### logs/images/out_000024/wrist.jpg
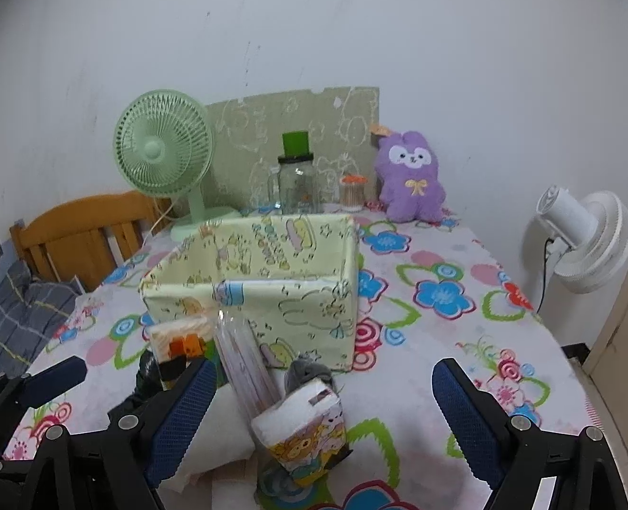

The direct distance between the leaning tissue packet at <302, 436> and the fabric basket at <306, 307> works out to 10.2 centimetres.
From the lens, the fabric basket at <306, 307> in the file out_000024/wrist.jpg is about 22.1 centimetres away.
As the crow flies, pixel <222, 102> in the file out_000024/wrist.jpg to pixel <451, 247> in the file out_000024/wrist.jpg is 60.1 centimetres.
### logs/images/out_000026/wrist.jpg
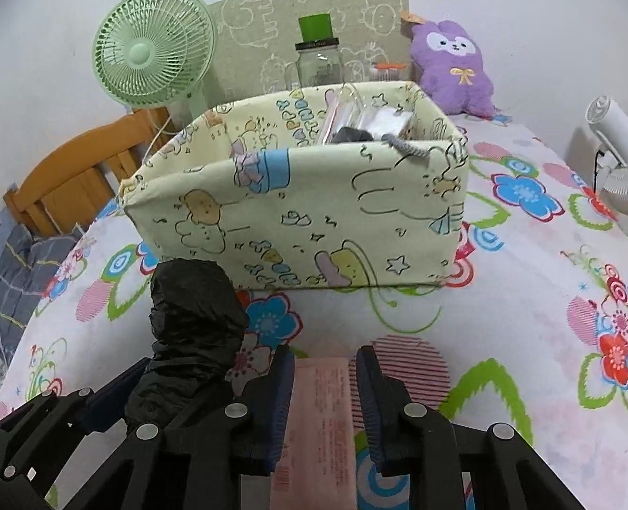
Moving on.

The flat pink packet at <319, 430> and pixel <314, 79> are 47.0 centimetres apart.
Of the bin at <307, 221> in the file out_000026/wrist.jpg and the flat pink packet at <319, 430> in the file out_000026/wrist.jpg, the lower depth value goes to the flat pink packet.
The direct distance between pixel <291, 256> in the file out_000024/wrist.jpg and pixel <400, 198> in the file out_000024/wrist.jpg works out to 29.2 centimetres.
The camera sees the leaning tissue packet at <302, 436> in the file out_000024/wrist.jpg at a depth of 13.7 centimetres.
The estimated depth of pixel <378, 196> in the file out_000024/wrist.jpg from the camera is 70.0 centimetres.
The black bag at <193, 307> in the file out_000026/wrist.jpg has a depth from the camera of 12.5 centimetres.
